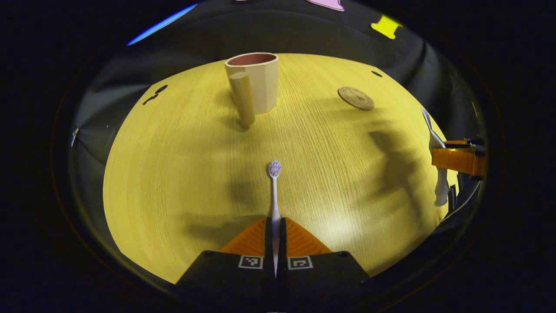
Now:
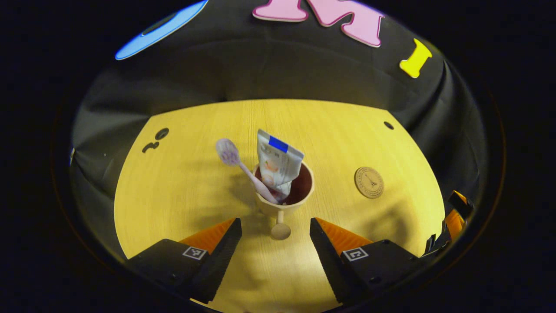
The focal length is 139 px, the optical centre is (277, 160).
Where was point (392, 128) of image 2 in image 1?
[381, 76]
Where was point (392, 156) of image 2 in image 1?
[383, 92]
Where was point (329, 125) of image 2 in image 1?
[312, 67]
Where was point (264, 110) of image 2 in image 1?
hidden
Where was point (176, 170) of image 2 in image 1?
[171, 106]
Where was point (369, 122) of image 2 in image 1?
[356, 70]
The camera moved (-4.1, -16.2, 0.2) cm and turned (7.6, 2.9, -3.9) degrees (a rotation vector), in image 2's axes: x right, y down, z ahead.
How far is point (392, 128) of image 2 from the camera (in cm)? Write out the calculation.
Match in image 1: (381, 76)
Lens distortion: too large to triangulate
Depth ≈ 44.6 cm
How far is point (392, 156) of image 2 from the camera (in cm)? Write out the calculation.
Match in image 1: (383, 92)
Lens distortion: too large to triangulate
Depth ≈ 33.4 cm
